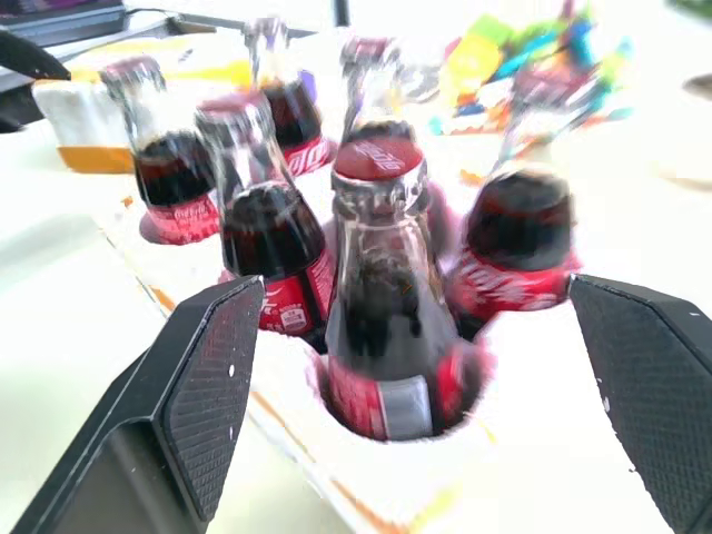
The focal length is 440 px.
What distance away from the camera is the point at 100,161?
50.5 cm

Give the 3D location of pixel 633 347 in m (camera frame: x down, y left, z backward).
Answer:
(0.015, -0.051, -0.079)

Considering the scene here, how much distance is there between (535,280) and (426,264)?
7.1 centimetres

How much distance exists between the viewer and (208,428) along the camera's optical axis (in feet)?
0.226

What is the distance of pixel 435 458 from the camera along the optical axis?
5.42 inches

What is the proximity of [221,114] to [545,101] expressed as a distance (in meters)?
0.114

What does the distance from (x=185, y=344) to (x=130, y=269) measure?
0.633ft

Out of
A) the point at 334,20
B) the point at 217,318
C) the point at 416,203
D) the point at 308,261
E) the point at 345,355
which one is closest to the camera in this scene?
the point at 217,318

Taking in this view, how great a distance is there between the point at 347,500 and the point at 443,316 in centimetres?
6.5

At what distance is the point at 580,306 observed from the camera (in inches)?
3.88

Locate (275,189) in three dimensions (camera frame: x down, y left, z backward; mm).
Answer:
(-31, 31, -179)

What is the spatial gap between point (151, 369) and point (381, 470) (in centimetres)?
9.7

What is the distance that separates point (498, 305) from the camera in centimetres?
18.9

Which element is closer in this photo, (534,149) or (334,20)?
(534,149)

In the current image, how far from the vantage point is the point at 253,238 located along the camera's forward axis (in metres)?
0.183

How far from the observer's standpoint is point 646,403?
75mm

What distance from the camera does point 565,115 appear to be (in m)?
0.151

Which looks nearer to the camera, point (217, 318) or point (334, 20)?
point (217, 318)

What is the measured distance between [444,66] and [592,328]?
448mm

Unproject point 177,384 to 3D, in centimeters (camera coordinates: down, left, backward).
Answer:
(1.6, 2.4, -6.0)

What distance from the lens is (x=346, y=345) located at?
0.481ft

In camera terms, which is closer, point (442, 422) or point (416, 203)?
point (416, 203)

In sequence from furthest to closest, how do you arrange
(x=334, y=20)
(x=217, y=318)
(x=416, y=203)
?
(x=334, y=20) → (x=416, y=203) → (x=217, y=318)
